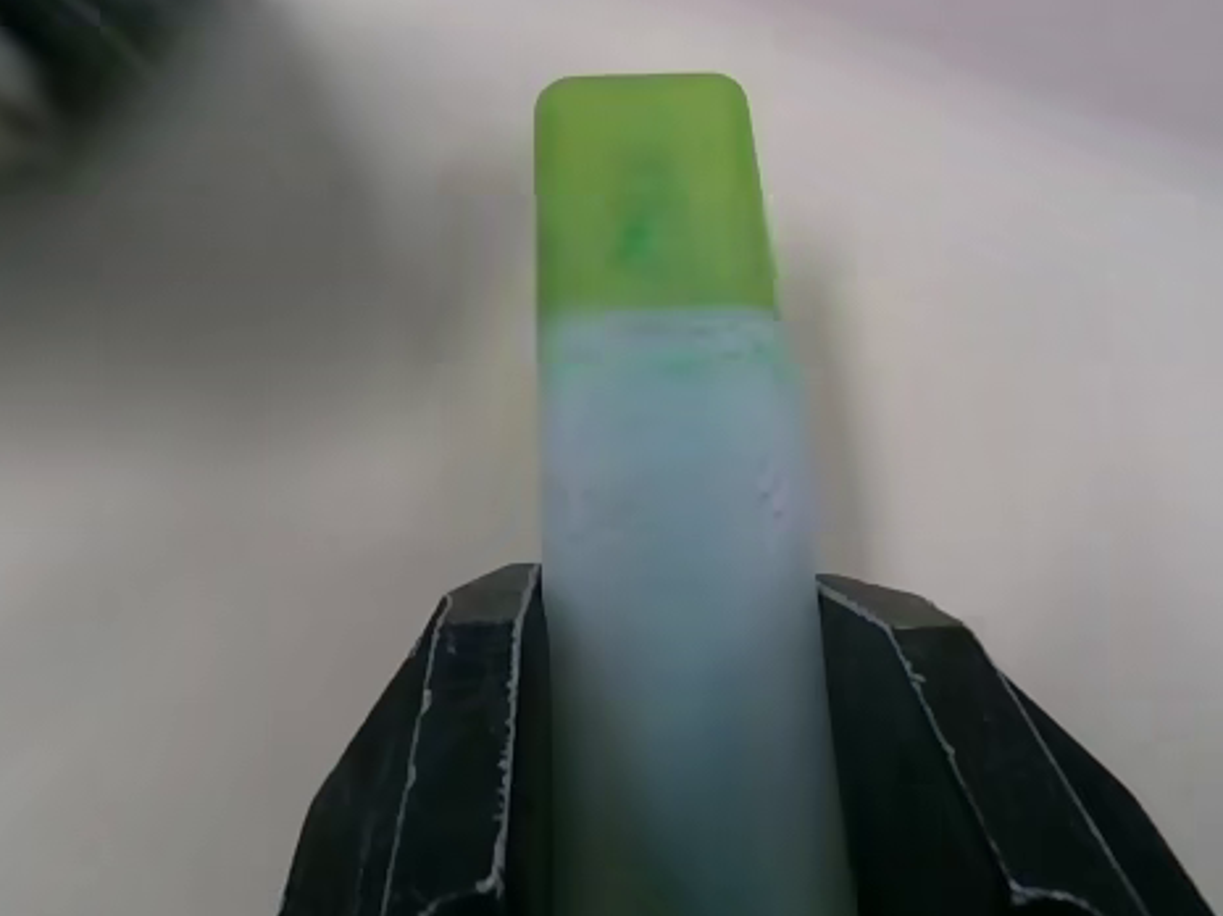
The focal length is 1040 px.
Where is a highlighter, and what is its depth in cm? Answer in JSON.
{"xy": [666, 572], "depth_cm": 8.5}
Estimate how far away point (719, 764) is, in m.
0.08
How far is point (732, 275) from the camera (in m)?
0.10
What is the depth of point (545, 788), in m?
0.08
